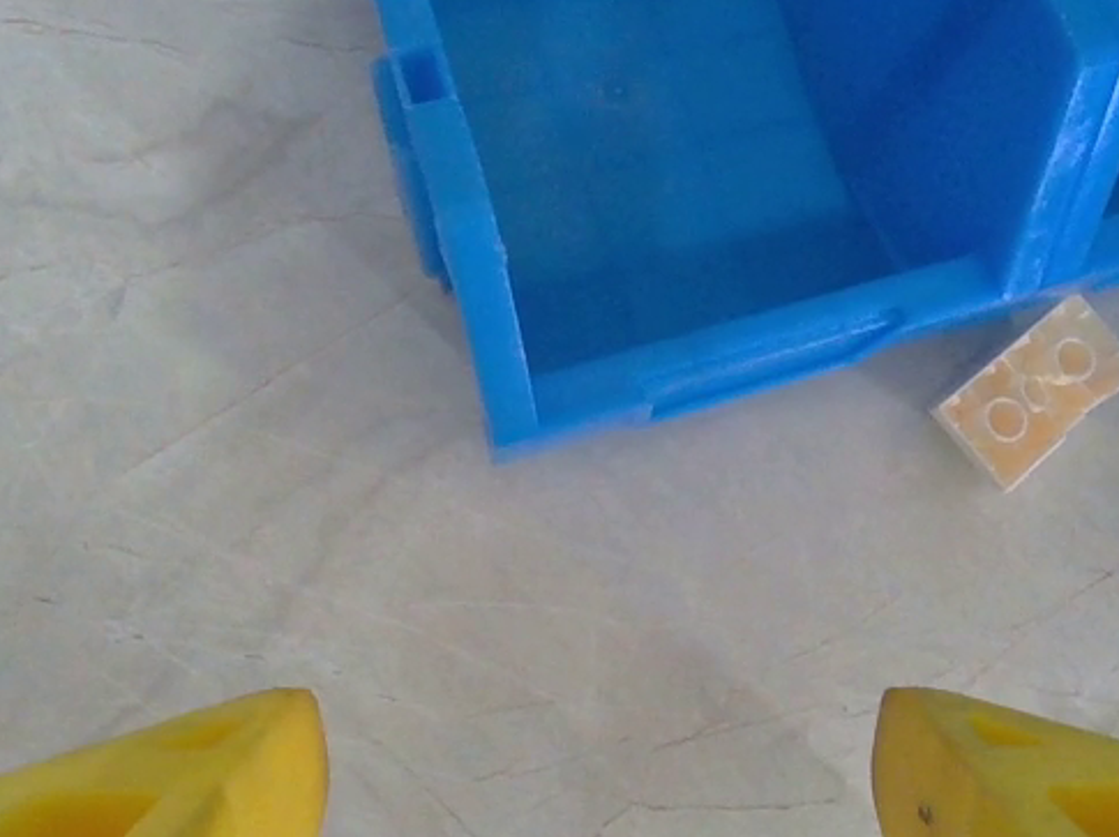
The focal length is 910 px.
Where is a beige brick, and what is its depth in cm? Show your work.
Position in the image: (1037, 390)
Opposite edges: (1002, 351), (1071, 428)
Apparent size = √((1071 − 1002)² + (428 − 351)²) = 103 px
Real size ≈ 3.1 cm
Distance from the camera = focal length × real size / apparent size = 910 × 3.1 / 103 = 27.4 cm
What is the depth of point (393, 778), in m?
0.251
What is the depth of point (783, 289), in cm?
29.2
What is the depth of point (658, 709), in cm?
26.3
